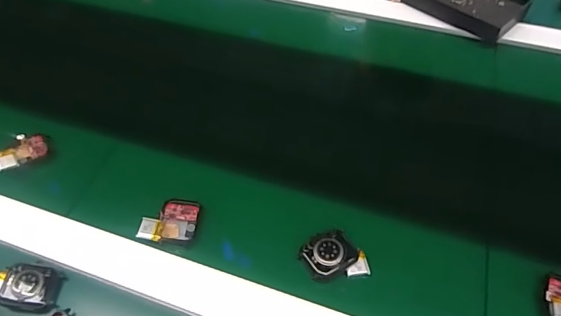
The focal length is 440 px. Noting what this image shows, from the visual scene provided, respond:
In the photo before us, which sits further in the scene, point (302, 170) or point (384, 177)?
point (384, 177)

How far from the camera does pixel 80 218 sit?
410 millimetres

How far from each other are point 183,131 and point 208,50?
0.126 meters

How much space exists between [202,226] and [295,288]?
0.328ft

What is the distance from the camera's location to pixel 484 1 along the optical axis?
0.603m

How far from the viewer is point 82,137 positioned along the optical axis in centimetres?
45.4

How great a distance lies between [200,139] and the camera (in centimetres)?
66.4

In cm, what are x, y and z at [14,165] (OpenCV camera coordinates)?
(-26.2, 0.7, 41.6)

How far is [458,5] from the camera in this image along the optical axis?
0.602 metres

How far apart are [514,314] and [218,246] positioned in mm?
246

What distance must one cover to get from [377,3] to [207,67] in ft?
0.846

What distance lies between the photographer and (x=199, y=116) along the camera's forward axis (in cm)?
65.8

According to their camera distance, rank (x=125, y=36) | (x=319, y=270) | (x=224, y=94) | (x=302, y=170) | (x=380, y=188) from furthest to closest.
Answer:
(x=380, y=188) > (x=302, y=170) > (x=224, y=94) > (x=125, y=36) > (x=319, y=270)

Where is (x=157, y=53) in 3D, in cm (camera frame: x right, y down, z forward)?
(-17.0, -14.3, 59.5)

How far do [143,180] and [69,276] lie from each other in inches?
4.78

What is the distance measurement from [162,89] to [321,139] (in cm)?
28.7

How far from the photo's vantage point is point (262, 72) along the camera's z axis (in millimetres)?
701

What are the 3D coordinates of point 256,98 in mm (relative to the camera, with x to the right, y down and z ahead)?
(-40, -94, 704)

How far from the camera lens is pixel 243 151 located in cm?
70.7

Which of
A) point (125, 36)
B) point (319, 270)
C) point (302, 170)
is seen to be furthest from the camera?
point (302, 170)

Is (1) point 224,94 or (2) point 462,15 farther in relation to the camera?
(1) point 224,94

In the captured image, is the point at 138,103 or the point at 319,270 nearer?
the point at 319,270

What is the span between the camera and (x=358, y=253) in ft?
1.255
